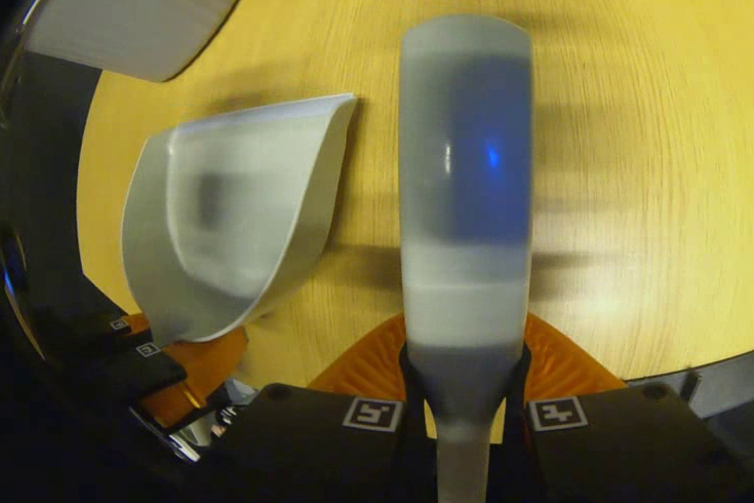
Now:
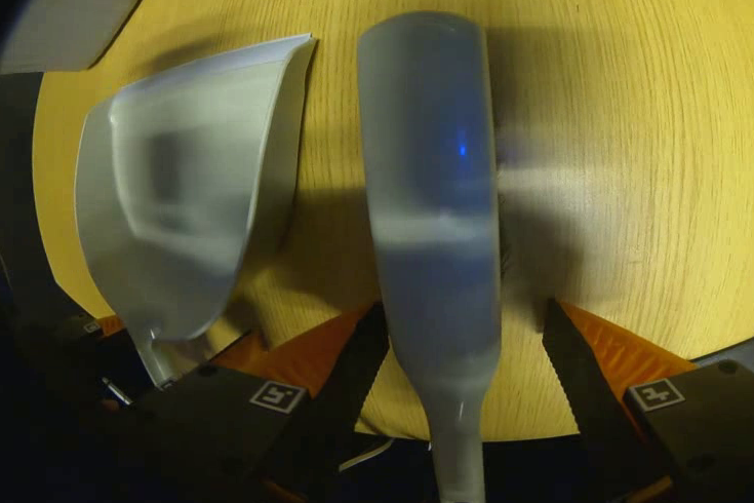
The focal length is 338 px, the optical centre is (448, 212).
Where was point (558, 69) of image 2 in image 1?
[567, 115]
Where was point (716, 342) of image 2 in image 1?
[718, 352]
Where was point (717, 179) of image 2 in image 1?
[704, 200]
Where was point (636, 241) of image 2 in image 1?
[632, 252]
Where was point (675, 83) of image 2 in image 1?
[663, 122]
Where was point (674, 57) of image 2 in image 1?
[662, 101]
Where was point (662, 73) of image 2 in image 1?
[651, 115]
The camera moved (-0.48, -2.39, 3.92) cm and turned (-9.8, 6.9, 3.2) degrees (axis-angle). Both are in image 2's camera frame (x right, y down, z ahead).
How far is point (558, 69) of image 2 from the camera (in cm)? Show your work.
Match in image 1: (567, 115)
Lens distortion: too large to triangulate
Depth by eye ≈ 11.9 cm
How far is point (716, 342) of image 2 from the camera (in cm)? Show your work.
Match in image 1: (718, 352)
Lens distortion: too large to triangulate
Depth by eye ≈ 13.9 cm
